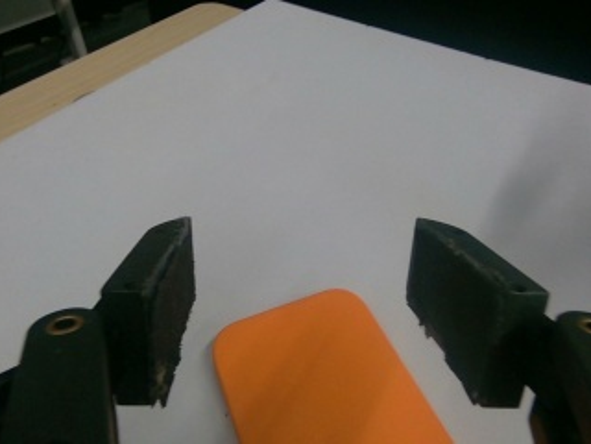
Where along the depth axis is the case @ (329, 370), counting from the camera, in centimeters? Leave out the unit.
16.9
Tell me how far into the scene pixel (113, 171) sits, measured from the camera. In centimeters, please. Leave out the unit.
25.5
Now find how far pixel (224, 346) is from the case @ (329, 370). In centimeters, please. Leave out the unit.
4.6
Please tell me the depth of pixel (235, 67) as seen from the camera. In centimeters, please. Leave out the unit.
35.2
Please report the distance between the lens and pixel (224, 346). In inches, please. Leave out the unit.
6.7
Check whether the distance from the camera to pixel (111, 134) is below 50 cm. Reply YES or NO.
YES
